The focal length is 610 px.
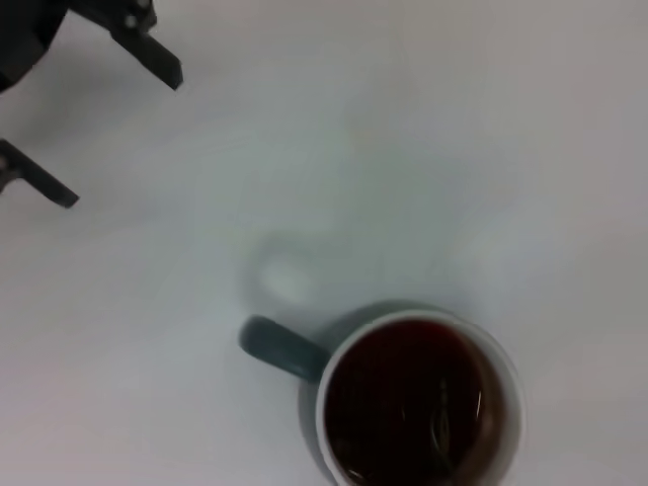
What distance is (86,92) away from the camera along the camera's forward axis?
32.9 centimetres

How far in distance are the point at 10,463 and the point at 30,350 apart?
2.13 inches

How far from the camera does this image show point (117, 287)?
0.31 m

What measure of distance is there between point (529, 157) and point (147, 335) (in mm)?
222

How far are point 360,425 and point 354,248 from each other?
0.09m

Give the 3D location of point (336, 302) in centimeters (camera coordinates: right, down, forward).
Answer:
(0.3, 3.0, 31.8)

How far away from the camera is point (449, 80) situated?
13.35 inches

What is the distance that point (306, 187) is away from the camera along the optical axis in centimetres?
32.7

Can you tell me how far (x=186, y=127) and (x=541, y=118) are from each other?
0.631ft

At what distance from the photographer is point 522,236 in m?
0.33

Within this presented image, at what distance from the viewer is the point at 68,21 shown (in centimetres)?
33.4

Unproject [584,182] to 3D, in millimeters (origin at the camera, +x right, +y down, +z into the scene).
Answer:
(137, -33, 334)

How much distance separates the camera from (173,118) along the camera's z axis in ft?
1.08

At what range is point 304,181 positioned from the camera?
0.33 metres

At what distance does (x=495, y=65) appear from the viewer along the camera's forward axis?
34.2 cm

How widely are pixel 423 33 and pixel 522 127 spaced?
0.247 ft

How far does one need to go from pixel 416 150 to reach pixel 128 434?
208mm

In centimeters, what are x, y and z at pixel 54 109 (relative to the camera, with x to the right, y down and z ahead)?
(-14.6, -7.1, 32.7)
